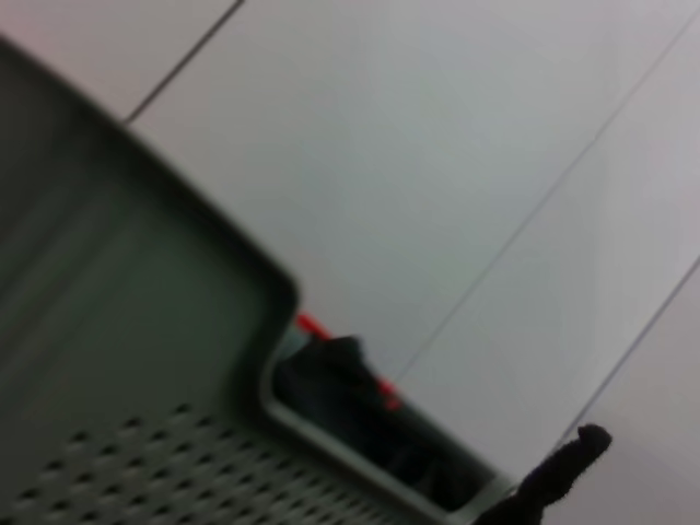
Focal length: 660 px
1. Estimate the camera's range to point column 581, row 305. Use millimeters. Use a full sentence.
Point column 581, row 305 sits 801 mm from the camera.
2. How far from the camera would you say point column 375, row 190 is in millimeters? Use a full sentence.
In this image, the depth of point column 375, row 190 is roughly 569 mm.
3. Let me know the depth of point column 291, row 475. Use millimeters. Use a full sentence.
Point column 291, row 475 sits 238 mm from the camera.
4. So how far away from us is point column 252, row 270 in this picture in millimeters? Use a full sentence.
Seen from the camera, point column 252, row 270 lies at a depth of 191 mm.
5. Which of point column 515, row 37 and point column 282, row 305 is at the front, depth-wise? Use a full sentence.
Looking at point column 515, row 37 and point column 282, row 305, the camera sits closer to point column 282, row 305.
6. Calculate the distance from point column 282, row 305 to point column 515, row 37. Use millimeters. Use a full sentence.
Point column 282, row 305 and point column 515, row 37 sit about 476 mm from each other.
